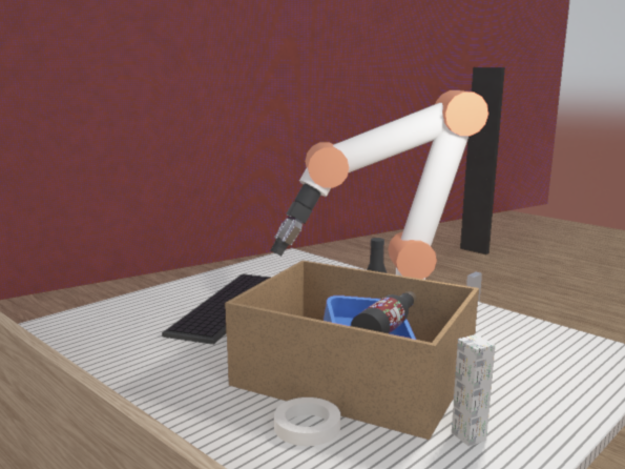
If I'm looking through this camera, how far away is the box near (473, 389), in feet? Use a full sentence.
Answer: In this image, the depth of the box near (473, 389) is roughly 3.2 feet.
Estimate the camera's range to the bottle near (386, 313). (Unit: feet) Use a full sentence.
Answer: The photo places the bottle near (386, 313) at a depth of 3.6 feet.
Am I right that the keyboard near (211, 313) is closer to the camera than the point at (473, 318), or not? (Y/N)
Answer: N
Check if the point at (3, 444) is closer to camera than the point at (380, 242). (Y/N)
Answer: Y
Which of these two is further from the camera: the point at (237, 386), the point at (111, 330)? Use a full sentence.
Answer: Between the point at (237, 386) and the point at (111, 330), the one lying at greater depth is the point at (111, 330).
